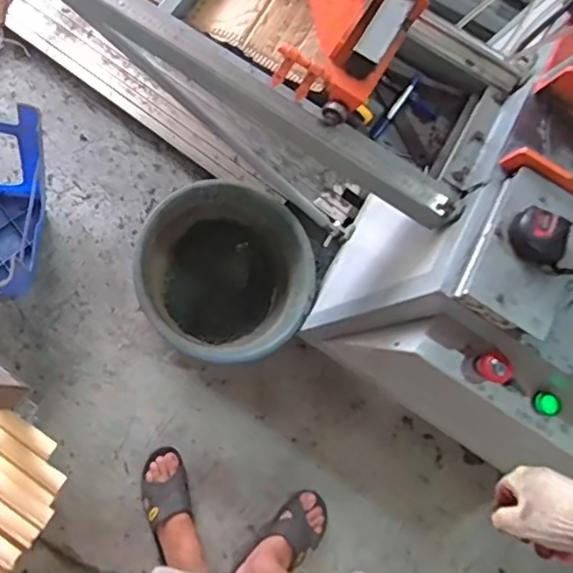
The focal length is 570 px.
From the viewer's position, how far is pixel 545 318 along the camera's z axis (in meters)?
0.80

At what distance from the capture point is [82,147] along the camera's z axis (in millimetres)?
1395

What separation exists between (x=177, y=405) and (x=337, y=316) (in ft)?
1.51

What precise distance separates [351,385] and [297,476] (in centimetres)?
24.9

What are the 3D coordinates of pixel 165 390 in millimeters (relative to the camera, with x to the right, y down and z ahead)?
(-288, 235, 1346)

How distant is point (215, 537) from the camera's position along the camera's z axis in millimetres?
1351

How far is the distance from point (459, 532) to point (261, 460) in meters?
0.46

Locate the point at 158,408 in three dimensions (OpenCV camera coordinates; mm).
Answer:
(-299, 272, 1328)

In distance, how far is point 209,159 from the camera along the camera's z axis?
1.45 m

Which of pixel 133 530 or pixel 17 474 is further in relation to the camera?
pixel 133 530

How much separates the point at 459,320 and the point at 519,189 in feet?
0.62

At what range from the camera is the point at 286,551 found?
1304mm

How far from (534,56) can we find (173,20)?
0.57 metres

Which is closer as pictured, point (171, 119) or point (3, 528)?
point (3, 528)

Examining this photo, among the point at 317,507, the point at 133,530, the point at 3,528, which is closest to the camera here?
the point at 3,528

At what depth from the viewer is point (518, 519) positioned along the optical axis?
29.01 inches

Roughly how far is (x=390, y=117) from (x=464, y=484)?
949 millimetres

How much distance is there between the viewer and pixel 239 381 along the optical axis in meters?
1.43

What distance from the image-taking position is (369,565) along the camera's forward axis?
4.717ft

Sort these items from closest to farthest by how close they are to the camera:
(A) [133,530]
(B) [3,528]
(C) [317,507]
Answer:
(B) [3,528]
(A) [133,530]
(C) [317,507]

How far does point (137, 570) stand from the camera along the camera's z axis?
1283 mm

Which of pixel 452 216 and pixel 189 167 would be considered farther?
pixel 189 167

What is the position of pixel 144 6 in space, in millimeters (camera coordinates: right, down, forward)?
(-217, -434, 802)
